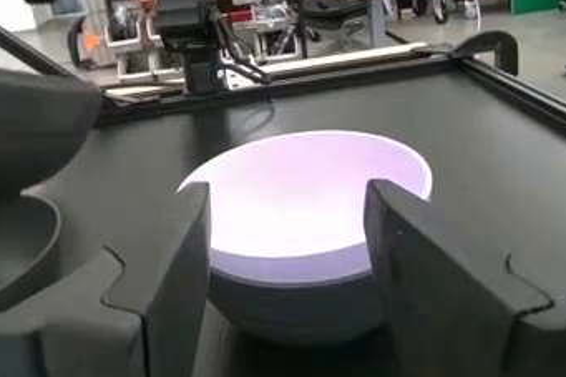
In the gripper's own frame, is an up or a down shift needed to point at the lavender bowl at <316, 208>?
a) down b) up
a
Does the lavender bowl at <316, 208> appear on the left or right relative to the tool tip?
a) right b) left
a
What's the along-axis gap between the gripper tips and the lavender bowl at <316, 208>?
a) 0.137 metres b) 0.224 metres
b
